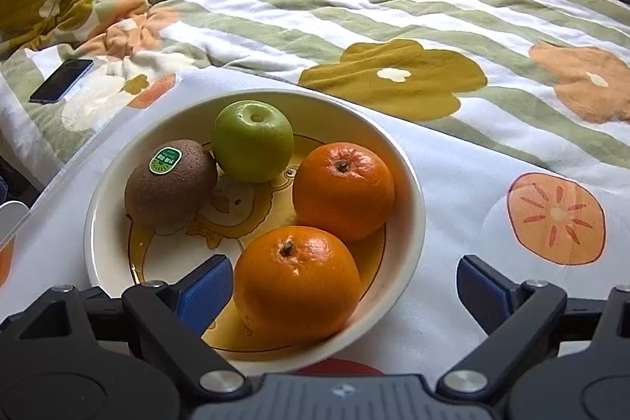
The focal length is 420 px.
[request] With pixel x increasing to the right, is the dark phone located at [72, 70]'s x-coordinate minus the image centre's x negative or positive?
[reply] Negative
[request] Which vertical edge of the frame is not the closest one to the dark phone, left or right?
[reply] Right
